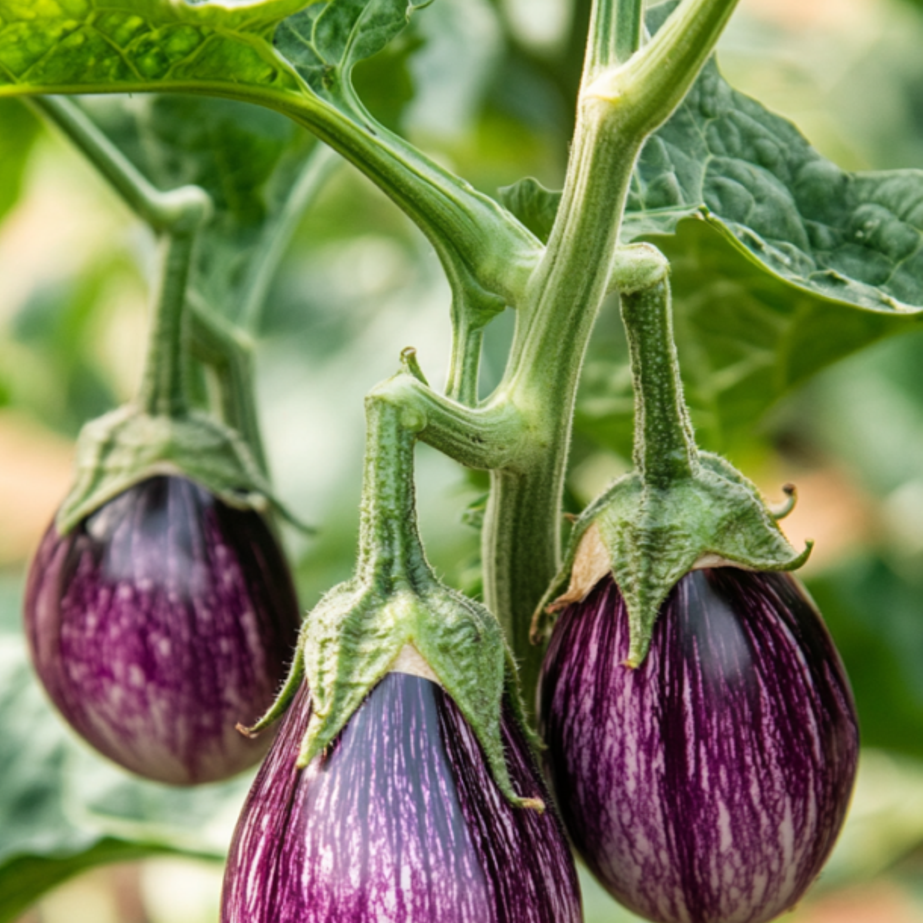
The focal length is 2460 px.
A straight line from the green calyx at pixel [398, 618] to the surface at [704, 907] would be 10 centimetres long.
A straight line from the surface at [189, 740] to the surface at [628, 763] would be 12 centimetres long.
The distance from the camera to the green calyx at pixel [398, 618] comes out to 52 centimetres.
